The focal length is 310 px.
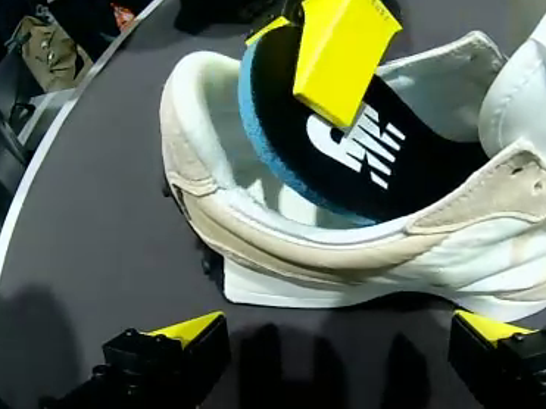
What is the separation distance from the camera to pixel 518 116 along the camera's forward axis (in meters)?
0.061

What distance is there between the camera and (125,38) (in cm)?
36.2

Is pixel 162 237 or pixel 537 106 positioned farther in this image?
pixel 162 237

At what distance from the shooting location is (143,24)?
1.233 ft

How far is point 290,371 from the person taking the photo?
0.150 meters

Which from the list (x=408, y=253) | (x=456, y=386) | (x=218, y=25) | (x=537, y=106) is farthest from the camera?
(x=218, y=25)

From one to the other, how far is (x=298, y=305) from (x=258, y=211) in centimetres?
8.0

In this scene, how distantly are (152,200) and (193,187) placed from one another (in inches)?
5.38

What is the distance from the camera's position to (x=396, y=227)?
85 millimetres

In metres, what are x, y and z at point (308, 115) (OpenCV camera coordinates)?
(0.009, -0.024, 0.081)

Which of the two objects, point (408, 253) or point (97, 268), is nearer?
point (408, 253)

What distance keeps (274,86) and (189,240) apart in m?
0.143

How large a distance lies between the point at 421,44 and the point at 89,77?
1.327 feet

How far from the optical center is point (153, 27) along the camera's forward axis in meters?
0.362

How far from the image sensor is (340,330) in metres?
0.157

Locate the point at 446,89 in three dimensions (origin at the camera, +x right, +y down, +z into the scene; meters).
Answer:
(0.069, -0.048, 0.107)

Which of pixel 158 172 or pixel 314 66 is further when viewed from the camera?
pixel 158 172

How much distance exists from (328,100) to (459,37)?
325 millimetres

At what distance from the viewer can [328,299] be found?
5.88 inches

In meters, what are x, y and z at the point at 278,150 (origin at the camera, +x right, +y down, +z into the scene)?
(0.001, -0.013, 0.075)

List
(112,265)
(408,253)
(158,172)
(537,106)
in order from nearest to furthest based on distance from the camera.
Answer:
(537,106)
(408,253)
(112,265)
(158,172)

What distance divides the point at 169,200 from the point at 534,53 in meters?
0.215

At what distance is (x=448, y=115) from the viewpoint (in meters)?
0.116
